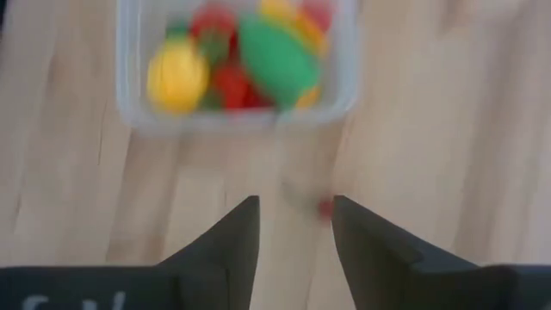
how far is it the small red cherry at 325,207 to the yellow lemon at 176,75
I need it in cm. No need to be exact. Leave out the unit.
16
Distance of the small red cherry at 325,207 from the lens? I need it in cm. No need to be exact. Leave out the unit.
24
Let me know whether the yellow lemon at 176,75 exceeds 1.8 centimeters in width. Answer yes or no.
Yes.
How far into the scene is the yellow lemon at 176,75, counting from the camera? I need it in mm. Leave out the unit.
201
